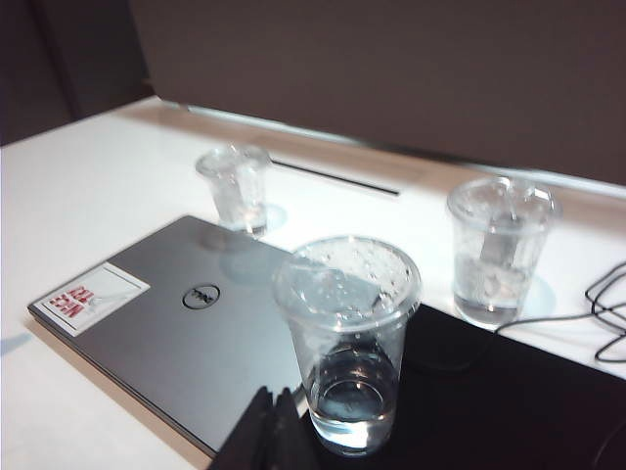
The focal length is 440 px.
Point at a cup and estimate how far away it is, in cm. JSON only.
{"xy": [346, 291], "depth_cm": 27.3}
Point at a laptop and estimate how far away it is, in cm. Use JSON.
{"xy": [177, 318], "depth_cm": 45.7}
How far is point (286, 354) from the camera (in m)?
0.404
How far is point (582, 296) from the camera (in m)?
0.472
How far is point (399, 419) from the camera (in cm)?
35.5
